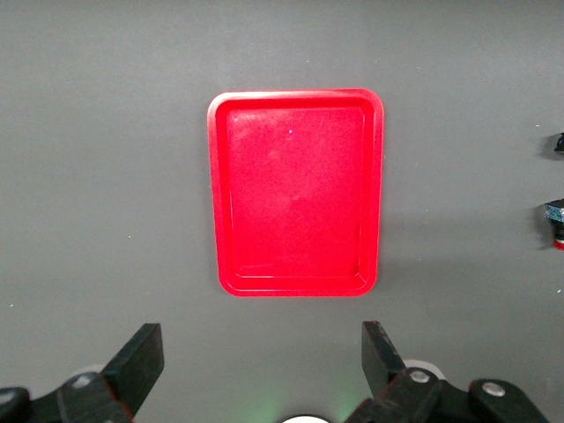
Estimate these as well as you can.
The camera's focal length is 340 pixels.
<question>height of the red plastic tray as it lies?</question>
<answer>Approx. 2.3 cm</answer>
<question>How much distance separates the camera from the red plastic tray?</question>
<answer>Approx. 55.8 cm</answer>
